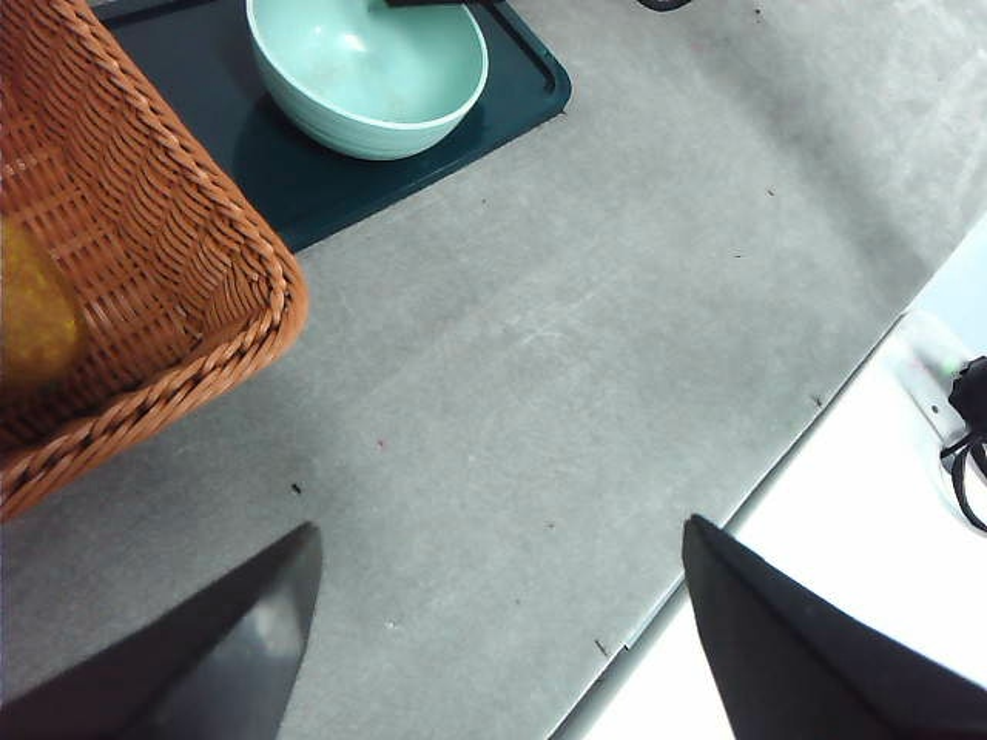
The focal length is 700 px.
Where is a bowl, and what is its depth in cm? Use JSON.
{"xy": [375, 77], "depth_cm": 40.8}
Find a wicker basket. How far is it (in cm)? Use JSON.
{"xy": [193, 296], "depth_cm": 30.4}
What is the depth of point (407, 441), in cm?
33.4
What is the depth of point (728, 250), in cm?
46.8
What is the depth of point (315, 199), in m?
0.365
